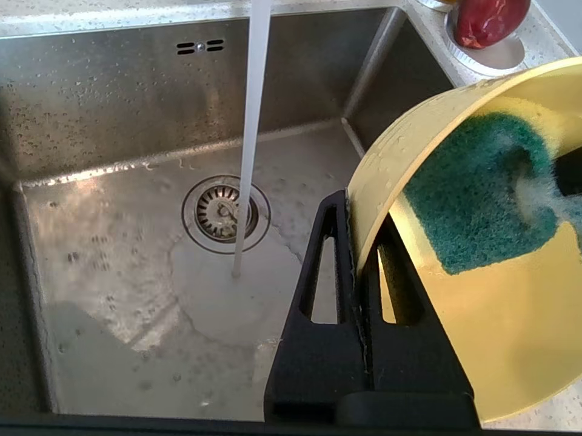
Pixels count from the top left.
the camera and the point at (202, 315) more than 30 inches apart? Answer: No
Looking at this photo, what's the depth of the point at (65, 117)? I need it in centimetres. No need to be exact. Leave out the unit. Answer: 43
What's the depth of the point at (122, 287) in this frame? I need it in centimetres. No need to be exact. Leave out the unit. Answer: 47
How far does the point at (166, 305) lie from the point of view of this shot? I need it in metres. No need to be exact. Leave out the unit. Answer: 0.47
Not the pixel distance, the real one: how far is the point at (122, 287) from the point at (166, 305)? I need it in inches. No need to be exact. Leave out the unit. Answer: 2
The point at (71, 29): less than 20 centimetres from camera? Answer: No
